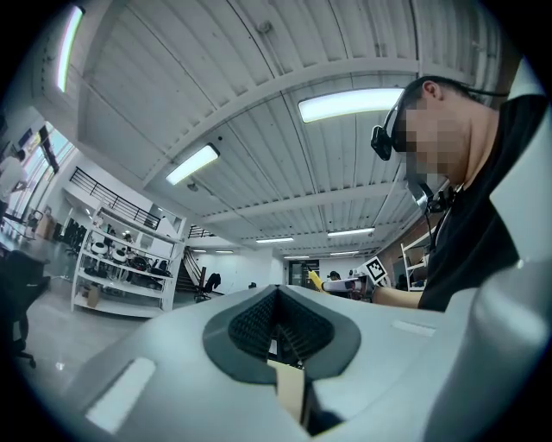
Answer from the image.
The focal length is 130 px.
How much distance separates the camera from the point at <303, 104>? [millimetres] 839 millimetres.
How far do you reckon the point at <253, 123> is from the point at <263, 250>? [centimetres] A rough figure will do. 431 centimetres.
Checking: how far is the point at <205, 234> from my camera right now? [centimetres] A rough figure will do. 531 centimetres.
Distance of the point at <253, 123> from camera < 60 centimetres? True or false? False.
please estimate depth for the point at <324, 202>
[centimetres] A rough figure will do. 242 centimetres.
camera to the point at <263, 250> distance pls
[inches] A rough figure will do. 195 inches.
